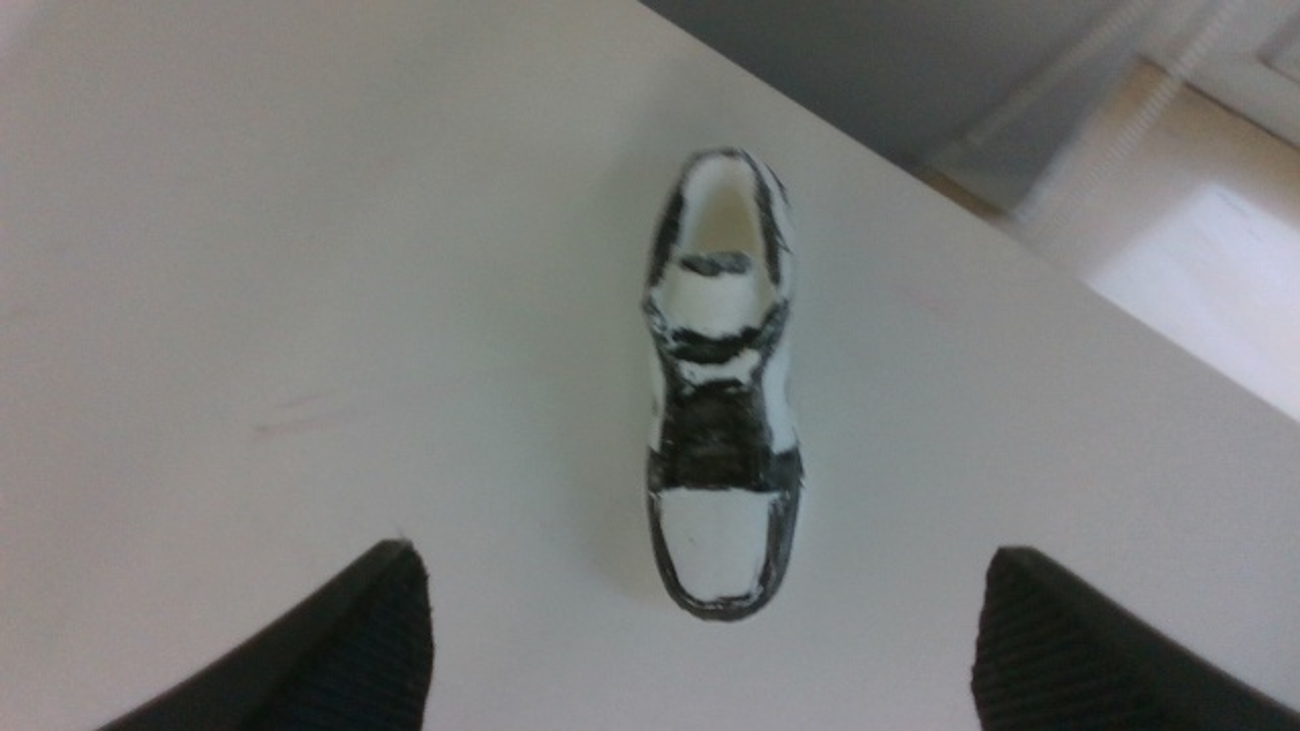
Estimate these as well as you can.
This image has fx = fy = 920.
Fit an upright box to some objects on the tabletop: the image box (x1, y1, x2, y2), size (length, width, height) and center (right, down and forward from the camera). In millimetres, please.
- black and white shoe: [642, 148, 802, 621]; [153, 49, 73]; [27, 8, 317] mm

